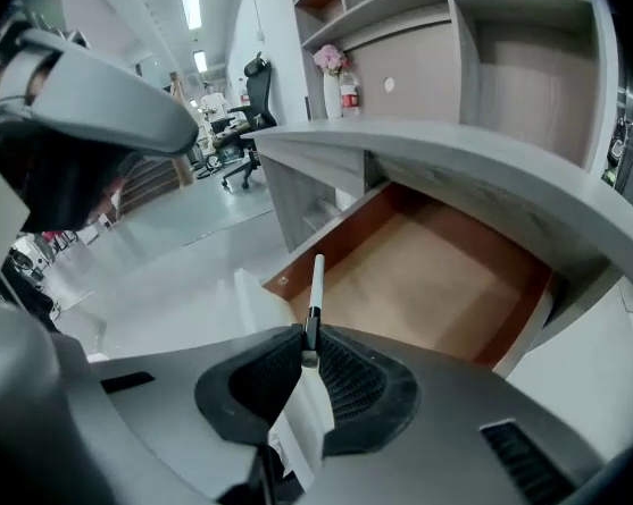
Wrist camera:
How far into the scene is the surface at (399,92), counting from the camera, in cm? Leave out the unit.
39.2
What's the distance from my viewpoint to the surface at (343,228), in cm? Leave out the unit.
18.8
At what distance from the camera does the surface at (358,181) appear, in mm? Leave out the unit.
182
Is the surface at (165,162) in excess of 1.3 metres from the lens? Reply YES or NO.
YES
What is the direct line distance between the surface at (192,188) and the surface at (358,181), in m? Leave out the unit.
2.374
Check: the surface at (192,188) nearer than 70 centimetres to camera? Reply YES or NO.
NO
